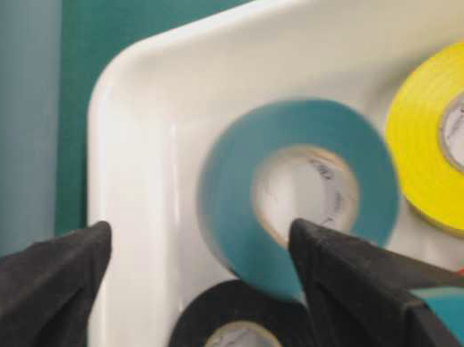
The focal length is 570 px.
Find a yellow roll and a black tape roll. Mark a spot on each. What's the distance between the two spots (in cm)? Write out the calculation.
Yellow roll: pixel (425, 124), depth ≈ 20.2 cm
Black tape roll: pixel (232, 301), depth ≈ 22.2 cm
Difference in the image plane ≈ 9.4 cm
Depth difference = 22.2 - 20.2 = 2.0 cm
Distance = √(difference in the image plane² + depth difference²) = √(9.4² + 2.0²) = 9.6 cm
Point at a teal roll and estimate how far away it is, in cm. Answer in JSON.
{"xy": [307, 125], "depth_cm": 18.4}
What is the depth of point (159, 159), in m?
0.264
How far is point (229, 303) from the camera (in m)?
0.222
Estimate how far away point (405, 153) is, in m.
0.204
